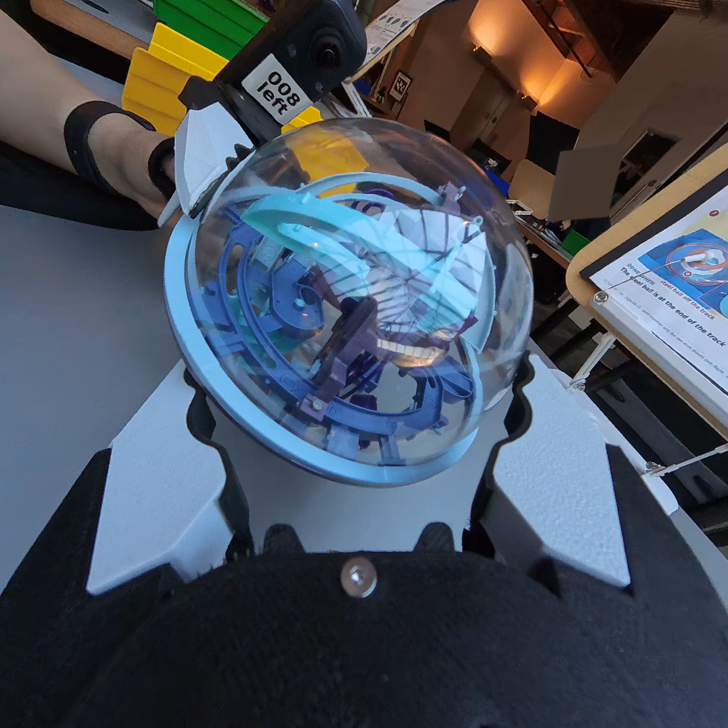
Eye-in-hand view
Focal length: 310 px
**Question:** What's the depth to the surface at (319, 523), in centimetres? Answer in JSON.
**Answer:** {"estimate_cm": 18.4}

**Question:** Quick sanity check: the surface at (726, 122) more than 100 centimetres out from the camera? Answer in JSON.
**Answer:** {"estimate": true}

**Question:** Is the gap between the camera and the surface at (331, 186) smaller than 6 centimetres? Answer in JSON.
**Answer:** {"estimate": false}

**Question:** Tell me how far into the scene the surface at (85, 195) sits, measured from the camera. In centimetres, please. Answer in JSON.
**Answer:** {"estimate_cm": 25.1}

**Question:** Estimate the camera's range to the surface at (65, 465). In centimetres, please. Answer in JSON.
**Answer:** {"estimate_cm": 14.8}

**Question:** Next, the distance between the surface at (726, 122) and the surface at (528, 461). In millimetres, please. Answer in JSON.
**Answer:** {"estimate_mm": 5309}

